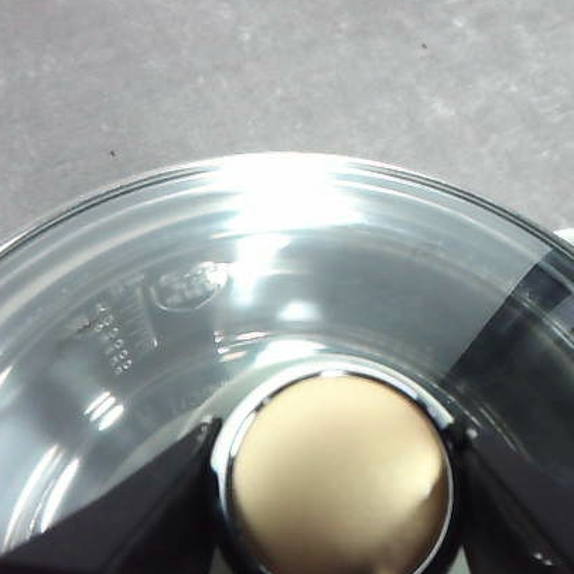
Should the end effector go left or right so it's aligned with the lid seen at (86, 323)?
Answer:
left
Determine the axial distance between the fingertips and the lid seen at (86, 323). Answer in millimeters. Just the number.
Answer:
77
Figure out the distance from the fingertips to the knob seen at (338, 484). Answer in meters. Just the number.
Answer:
0.024
